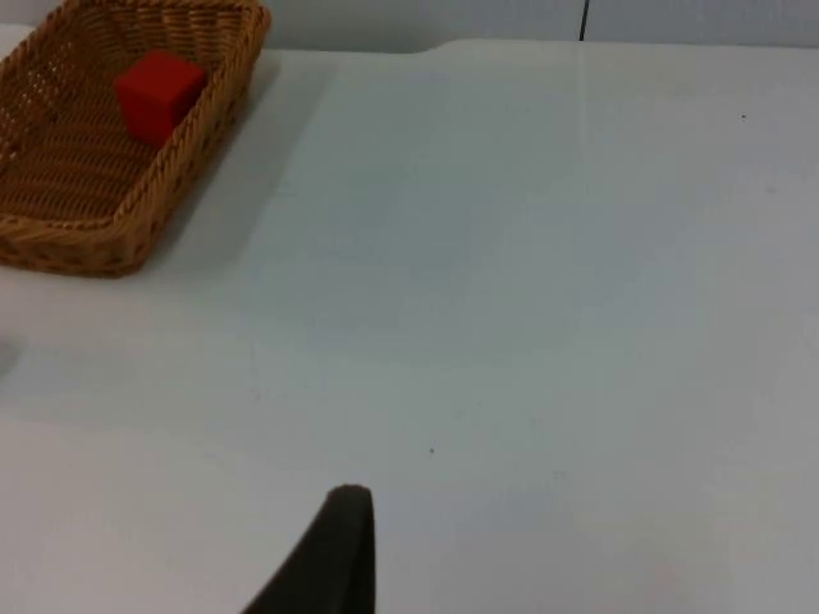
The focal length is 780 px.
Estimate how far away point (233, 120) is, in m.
0.65
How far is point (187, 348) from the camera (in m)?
0.50
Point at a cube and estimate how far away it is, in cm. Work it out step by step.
Pixel: (158, 94)
Opposite edges: (126, 129), (182, 58)
Span in the image = √((182 − 126)² + (129 − 58)²) = 90 px
Actual span ≈ 7.1 cm
Depth = focal length × actual span / span in the image = 780 × 7.1 / 90 = 61.5 cm
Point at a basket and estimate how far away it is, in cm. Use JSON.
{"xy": [64, 244], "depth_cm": 49.9}
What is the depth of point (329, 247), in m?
0.56
